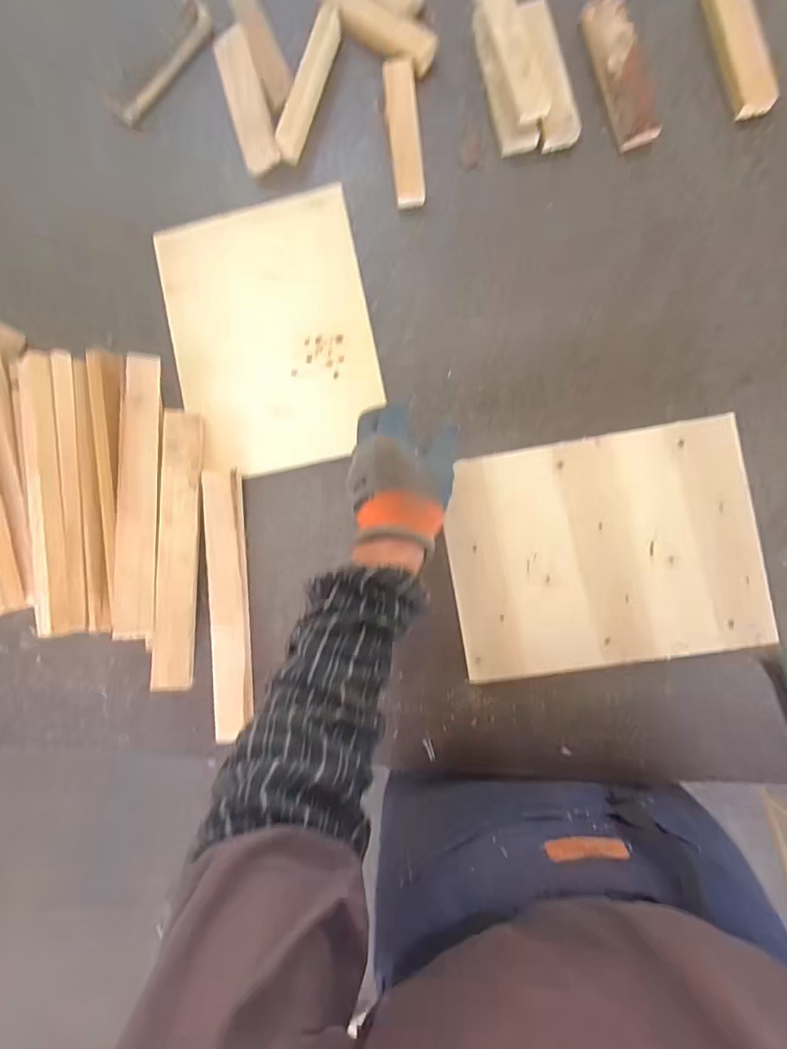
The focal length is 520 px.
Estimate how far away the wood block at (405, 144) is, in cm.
58.4
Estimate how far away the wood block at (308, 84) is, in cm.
59.1
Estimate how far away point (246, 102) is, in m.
0.593
